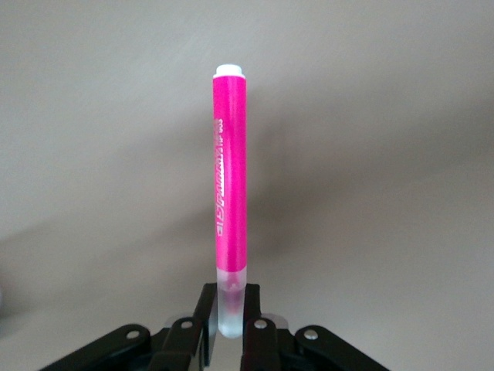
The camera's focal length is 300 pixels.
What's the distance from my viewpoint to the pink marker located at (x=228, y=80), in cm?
13.1 cm or so.
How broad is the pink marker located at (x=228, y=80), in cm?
Roughly 1.4 cm.
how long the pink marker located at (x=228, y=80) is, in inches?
Estimated 5.2 in.
